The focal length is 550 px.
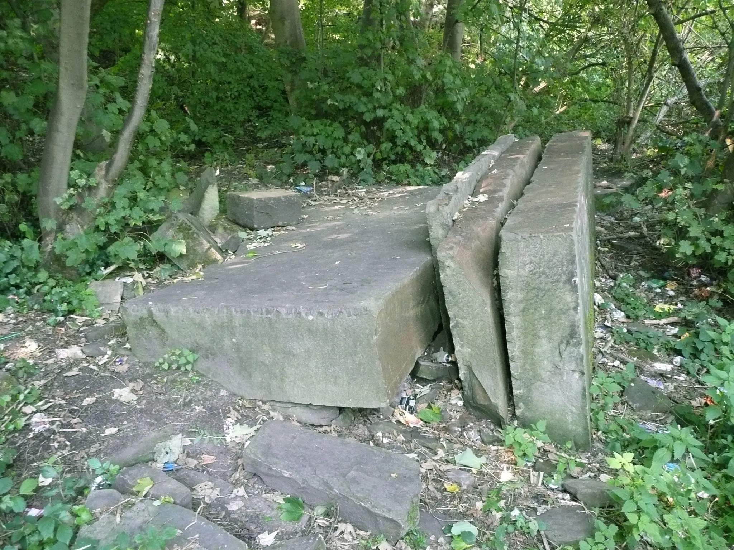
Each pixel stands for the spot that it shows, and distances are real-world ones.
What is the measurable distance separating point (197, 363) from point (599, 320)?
2.95m

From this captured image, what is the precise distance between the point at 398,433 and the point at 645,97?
6249mm

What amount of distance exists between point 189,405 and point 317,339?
30.3 inches

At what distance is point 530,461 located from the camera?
272cm

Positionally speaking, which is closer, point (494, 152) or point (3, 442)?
point (3, 442)

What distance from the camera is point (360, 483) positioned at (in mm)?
2232

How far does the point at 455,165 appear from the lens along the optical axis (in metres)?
6.48

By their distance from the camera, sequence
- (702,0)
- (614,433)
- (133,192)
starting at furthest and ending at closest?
(702,0) > (133,192) > (614,433)

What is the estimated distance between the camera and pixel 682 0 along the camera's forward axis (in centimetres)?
683

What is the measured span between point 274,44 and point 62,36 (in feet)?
18.3

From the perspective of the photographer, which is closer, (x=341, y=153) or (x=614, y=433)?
(x=614, y=433)

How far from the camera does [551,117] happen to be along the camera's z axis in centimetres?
805

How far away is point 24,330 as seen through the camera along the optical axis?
130 inches

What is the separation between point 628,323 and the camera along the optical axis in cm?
411

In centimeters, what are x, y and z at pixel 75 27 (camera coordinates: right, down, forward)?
(-185, -157, 348)

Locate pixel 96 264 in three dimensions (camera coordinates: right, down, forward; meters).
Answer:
(-1.83, -0.07, 3.72)

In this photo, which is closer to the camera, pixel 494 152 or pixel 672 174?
pixel 494 152

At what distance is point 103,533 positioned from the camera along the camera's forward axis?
1959mm

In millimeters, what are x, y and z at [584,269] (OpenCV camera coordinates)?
(1231, -29, 3100)

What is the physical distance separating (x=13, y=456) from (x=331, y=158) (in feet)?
13.7

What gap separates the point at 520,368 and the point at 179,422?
1.70m

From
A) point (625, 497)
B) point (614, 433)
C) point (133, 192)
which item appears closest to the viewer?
point (625, 497)

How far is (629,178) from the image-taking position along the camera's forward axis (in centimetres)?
644
